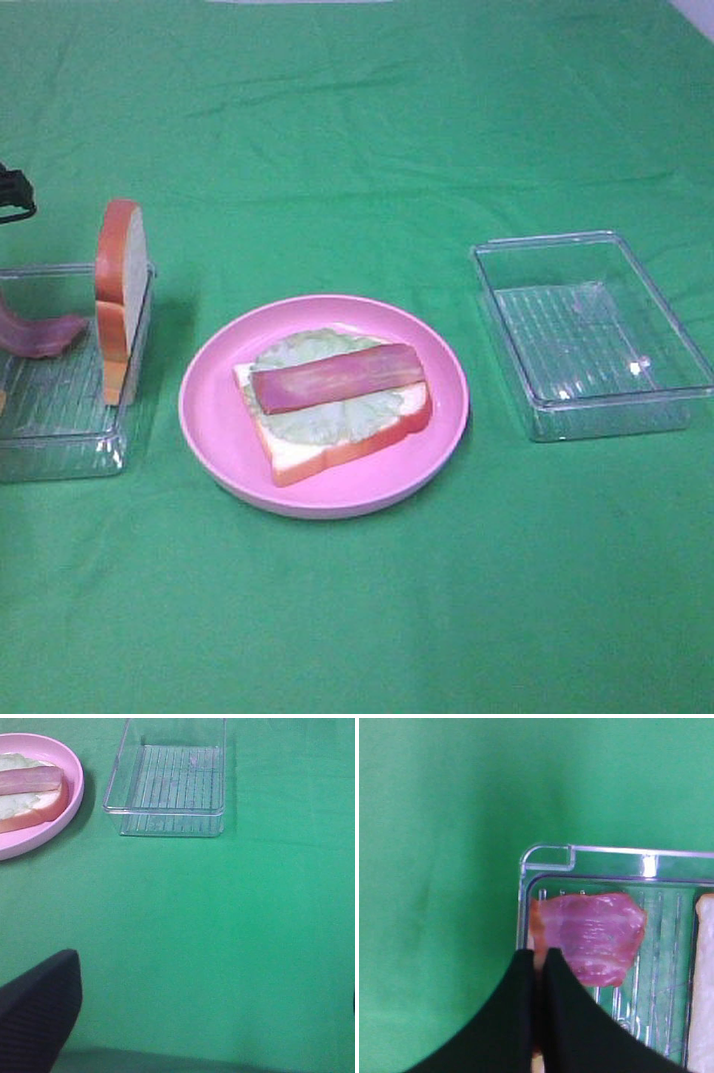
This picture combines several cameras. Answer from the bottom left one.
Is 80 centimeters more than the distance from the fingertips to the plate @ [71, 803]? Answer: Yes
